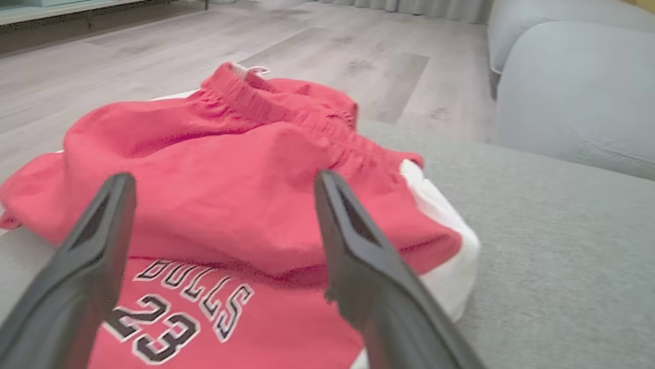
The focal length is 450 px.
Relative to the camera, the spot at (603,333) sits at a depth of 26.1 centimeters.
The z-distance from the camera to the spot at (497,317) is 25.9 centimeters.
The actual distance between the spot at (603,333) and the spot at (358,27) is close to 283.3 centimeters.
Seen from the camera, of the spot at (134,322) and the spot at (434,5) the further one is the spot at (434,5).
